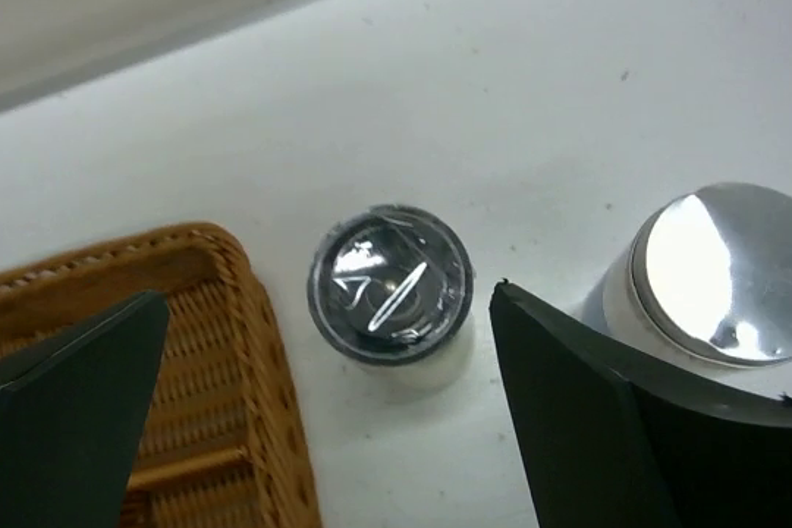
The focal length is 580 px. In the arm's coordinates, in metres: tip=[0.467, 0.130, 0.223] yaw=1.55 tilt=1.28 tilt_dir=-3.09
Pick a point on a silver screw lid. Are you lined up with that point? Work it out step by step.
Silver screw lid: at (722, 257)
Spot straight below the gripper: (376, 349)
Error right in the image ≈ 0.114 m
Error up in the image ≈ 0.018 m
Image right, in the arm's axes = (cos(yaw), sin(yaw)) = (cos(1.55), sin(1.55)) = (0.021, 1.000)
Image up, in the arm's axes = (-sin(yaw), cos(yaw)) = (-1.000, 0.021)
Move = error right × image right + error up × image up = 0.114 × (0.021, 1.000) + 0.018 × (-1.000, 0.021) = (-0.016, 0.114) m
Target = tip + move = (0.467, 0.130) + (-0.016, 0.114) = (0.451, 0.244) m
Length of the move = √((-0.016)² + 0.114²) = 0.115 m
Lined up (within 0.02 m)? 0.115 ≥ 0.02, so no
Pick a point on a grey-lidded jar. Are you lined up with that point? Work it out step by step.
Grey-lidded jar: at (390, 283)
Spot straight below the gripper: (376, 349)
Error right in the image ≈ 0.007 m
Error up in the image ≈ 0.023 m
Image right, in the arm's axes = (cos(yaw), sin(yaw)) = (cos(1.55), sin(1.55)) = (0.021, 1.000)
Image up, in the arm's axes = (-sin(yaw), cos(yaw)) = (-1.000, 0.021)
Move = error right × image right + error up × image up = 0.007 × (0.021, 1.000) + 0.023 × (-1.000, 0.021) = (-0.023, 0.007) m
Target = tip + move = (0.467, 0.130) + (-0.023, 0.007) = (0.444, 0.137) m
Length of the move = √((-0.023)² + 0.007²) = 0.024 m
Lined up (within 0.02 m)? 0.024 ≥ 0.02, so no
